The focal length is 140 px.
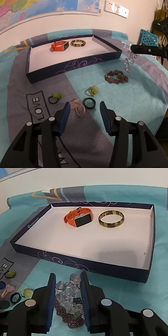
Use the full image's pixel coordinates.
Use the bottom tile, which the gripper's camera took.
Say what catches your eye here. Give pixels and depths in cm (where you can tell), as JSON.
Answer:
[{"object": "dark blue tray", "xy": [80, 265], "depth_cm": 22.5}, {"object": "clear crystal bead bracelet", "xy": [68, 295]}, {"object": "orange watch", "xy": [78, 217], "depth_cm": 31.0}, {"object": "amber bangle", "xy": [111, 219]}, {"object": "dark green ring", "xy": [16, 297]}]

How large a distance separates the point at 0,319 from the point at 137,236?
0.853ft

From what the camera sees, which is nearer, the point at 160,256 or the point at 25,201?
the point at 160,256

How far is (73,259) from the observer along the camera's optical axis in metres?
0.22

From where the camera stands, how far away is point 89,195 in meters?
0.41

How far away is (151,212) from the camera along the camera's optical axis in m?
0.29

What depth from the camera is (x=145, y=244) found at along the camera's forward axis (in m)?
0.24

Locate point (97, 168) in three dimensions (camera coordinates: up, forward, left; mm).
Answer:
(244, 353, -47)

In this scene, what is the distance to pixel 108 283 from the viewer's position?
0.20 metres

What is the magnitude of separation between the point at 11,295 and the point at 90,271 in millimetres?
151

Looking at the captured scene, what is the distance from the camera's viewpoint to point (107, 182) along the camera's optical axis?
1.230 ft

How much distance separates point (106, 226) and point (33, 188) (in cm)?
38.7

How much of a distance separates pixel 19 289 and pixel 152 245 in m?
0.24

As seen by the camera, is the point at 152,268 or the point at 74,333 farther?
the point at 152,268

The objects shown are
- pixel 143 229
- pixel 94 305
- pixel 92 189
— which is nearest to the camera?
pixel 94 305

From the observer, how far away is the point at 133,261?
0.22 metres

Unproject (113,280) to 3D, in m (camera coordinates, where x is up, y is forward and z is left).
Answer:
(-0.044, 0.207, -0.046)

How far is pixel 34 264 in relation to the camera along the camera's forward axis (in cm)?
26.9
